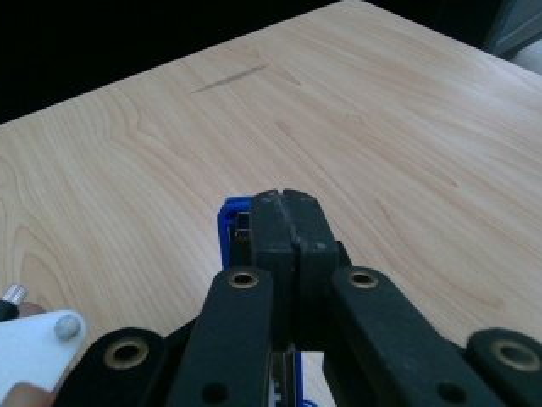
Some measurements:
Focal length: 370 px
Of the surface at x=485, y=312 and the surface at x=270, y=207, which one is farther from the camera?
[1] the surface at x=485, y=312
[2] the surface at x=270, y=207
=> 1
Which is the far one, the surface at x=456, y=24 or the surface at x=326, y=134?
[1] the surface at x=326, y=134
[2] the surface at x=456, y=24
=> 2
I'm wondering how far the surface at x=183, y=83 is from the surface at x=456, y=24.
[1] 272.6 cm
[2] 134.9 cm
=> 2
